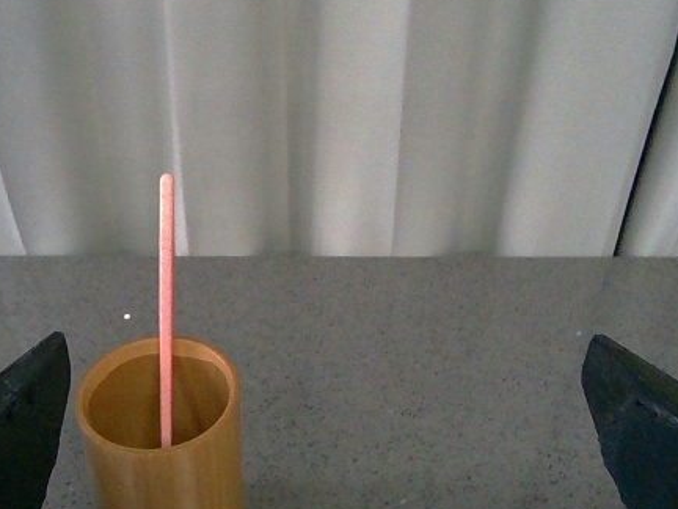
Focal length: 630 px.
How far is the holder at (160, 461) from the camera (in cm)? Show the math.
Actual size ≈ 7.3 cm
Opposite edges: (88, 461), (239, 457)
Size in the image = √((239 − 88)² + (461 − 457)²) = 151 px
Distance = focal length × actual size / size in the image = 630 × 7.3 / 151 = 30.5 cm
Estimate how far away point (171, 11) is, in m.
0.510
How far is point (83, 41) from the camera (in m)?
0.563
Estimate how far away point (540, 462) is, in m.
0.416
